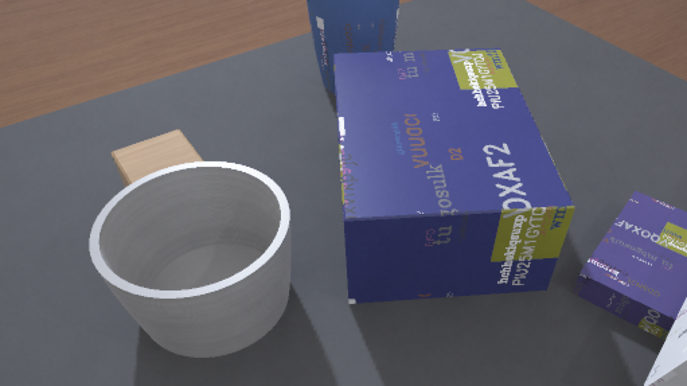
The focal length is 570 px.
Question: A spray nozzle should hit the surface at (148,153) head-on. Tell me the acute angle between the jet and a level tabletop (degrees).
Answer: 90 degrees.

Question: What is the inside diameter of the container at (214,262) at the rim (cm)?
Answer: 7.0 centimeters.

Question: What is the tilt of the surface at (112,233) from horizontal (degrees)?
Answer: 86 degrees.

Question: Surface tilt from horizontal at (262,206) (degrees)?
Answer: 84 degrees.

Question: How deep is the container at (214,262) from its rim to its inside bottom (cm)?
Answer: 4.4 centimeters.

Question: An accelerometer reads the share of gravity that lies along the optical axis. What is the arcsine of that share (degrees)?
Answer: 41 degrees.

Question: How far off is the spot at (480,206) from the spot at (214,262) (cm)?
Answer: 12.9 centimeters.

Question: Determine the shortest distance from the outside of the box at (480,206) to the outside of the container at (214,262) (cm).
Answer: 2.1 centimeters.

